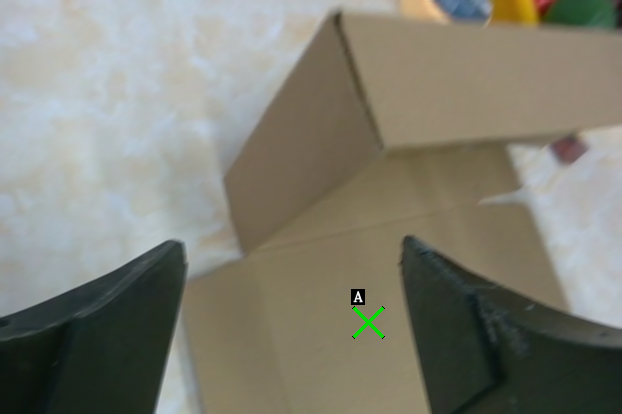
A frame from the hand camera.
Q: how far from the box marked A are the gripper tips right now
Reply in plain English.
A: Distance from the fingertips to the box marked A: 20.5 cm.
